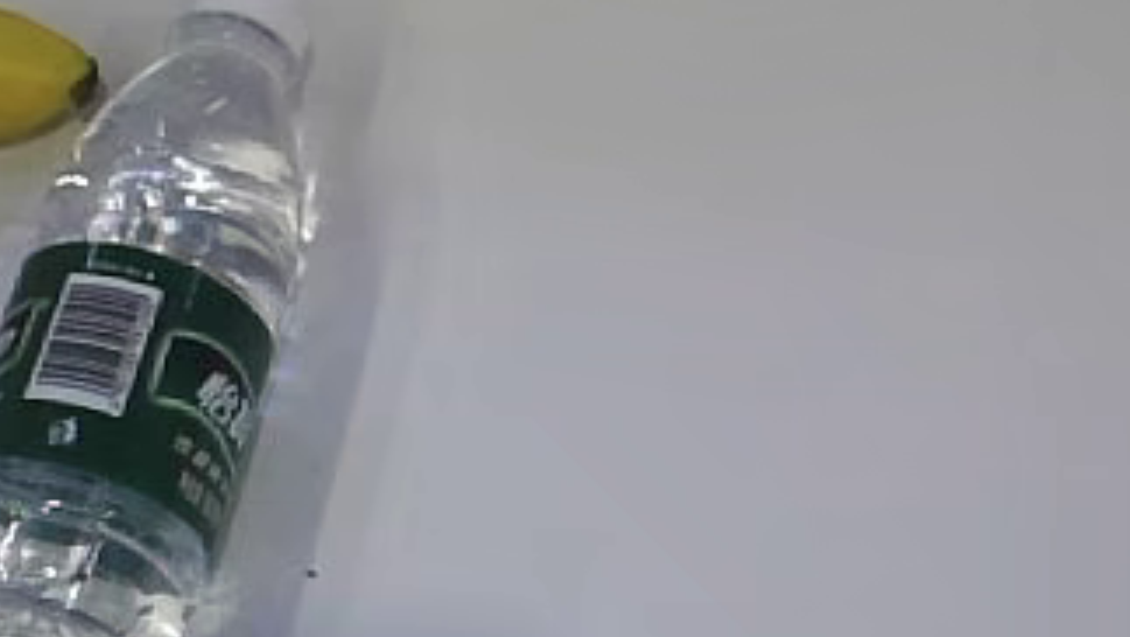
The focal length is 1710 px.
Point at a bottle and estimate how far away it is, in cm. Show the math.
Position in the image: (127, 358)
Opposite edges: (16, 286), (274, 351)
Size in pixels = √((274 − 16)² + (351 − 286)²) = 266 px
True size ≈ 5.8 cm
Depth = focal length × true size / size in pixels = 1710 × 5.8 / 266 = 37.3 cm
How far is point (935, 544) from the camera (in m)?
0.372
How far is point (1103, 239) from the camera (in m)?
0.399
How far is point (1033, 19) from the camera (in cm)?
42.9
